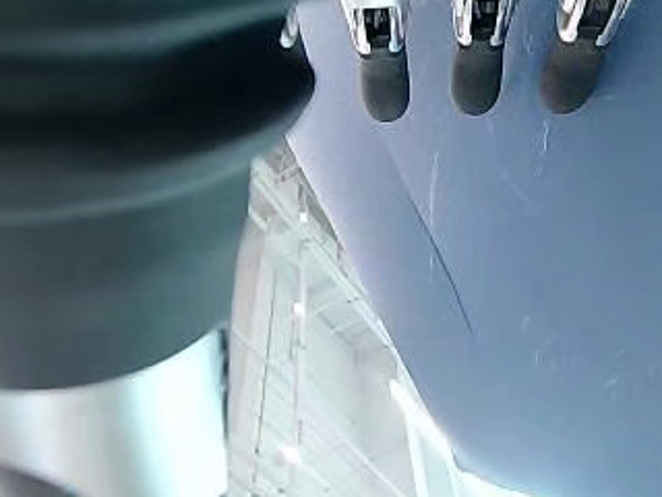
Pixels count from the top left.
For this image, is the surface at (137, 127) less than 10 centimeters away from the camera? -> yes
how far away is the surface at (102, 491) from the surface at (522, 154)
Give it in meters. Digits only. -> 0.204
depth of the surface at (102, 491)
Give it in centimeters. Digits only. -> 7.1
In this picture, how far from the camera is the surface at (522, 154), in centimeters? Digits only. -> 24.1
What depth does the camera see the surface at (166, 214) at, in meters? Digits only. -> 0.062
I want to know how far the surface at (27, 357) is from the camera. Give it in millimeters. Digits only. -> 64
